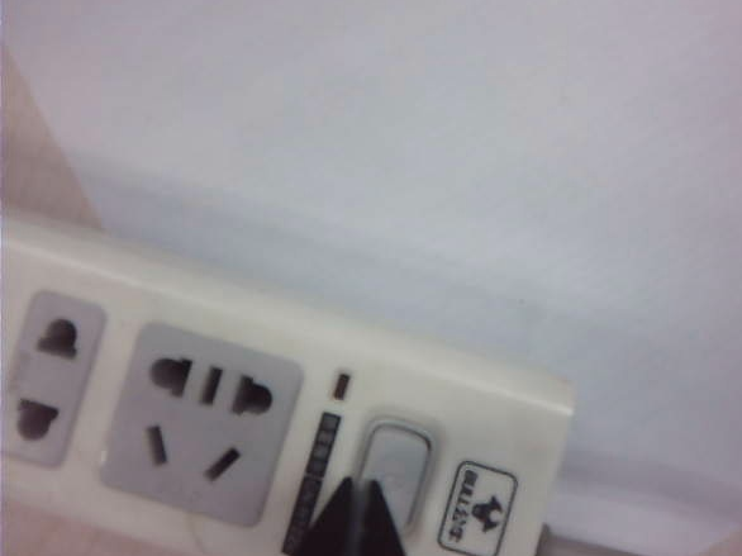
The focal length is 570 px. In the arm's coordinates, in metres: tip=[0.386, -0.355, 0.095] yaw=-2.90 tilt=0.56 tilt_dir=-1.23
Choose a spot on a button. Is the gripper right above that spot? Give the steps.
Button: pixel (398, 451)
Where the gripper would land: (375, 455)
Offset right in the picture ~ 0.004 m
Offset up in the picture ~ 0.001 m
Picture right, in the arm's axes = (cos(yaw), sin(yaw)) = (cos(-2.90), sin(-2.90)) = (-0.971, -0.239)
Picture up, in the arm's axes = (-sin(yaw), cos(yaw)) = (0.239, -0.971)
Move = offset right * picture right + offset up * picture up = 0.004 * (-0.971, -0.239) + 0.001 * (0.239, -0.971) = (-0.004, -0.002) m
Target = tip + move = (0.386, -0.355) + (-0.004, -0.002) = (0.382, -0.357) m
Length of the move = sqrt((-0.004)**2 + (-0.002)**2) = 0.004 m
Lined up (within 0.02 m)? 0.004 < 0.02, so yes
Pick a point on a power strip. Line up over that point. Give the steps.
Power strip: pixel (190, 409)
Where the gripper would land: (375, 455)
Offset right in the picture ~ -0.037 m
Offset up in the picture ~ 0.009 m
Picture right, in the arm's axes = (cos(yaw), sin(yaw)) = (cos(-2.90), sin(-2.90)) = (-0.971, -0.239)
Picture up, in the arm's axes = (-sin(yaw), cos(yaw)) = (0.239, -0.971)
Move = offset right * picture right + offset up * picture up = -0.037 * (-0.971, -0.239) + 0.009 * (0.239, -0.971) = (0.038, 0.000) m
Target = tip + move = (0.386, -0.355) + (0.038, 0.000) = (0.424, -0.355) m
Length of the move = sqrt(0.038**2 + 0.000**2) = 0.038 m
Already lined up (within 0.02 m)? 0.038 >= 0.02, so no
